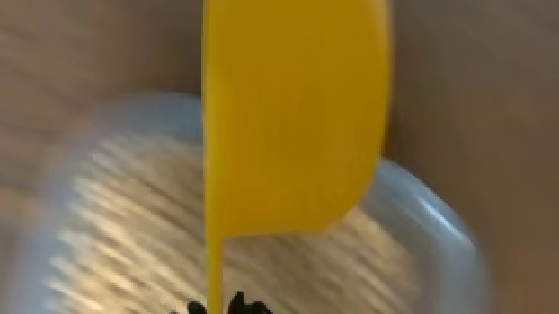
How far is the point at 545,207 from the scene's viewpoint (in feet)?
1.19

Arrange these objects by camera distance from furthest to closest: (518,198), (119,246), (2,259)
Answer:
(518,198), (2,259), (119,246)

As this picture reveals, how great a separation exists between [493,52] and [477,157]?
6.6 centimetres

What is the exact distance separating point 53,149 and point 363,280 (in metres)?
0.15

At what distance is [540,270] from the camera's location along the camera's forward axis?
1.163ft

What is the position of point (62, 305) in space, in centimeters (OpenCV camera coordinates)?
(-7.1, 4.9, 18.4)

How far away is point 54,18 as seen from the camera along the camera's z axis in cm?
26.0

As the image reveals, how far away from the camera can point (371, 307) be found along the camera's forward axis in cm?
24.8

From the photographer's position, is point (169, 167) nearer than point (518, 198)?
Yes

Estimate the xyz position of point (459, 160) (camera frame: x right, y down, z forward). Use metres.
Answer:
(0.099, 0.002, 0.343)

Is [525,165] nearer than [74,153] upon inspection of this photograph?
No

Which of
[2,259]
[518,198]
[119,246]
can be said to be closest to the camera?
[119,246]

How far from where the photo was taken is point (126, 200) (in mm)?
205

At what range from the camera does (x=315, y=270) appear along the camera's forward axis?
0.24m

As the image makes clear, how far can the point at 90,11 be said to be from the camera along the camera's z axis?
267 mm

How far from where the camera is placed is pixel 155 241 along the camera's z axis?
207 mm

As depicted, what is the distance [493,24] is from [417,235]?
0.18 m

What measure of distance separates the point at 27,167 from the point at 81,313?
88 millimetres

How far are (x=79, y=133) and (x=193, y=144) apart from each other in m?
0.07

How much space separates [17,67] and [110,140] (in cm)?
8.8

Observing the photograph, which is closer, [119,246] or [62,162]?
[119,246]

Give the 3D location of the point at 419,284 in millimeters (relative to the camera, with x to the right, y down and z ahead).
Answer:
(56, 52, 246)

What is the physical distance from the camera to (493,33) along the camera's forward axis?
367 mm
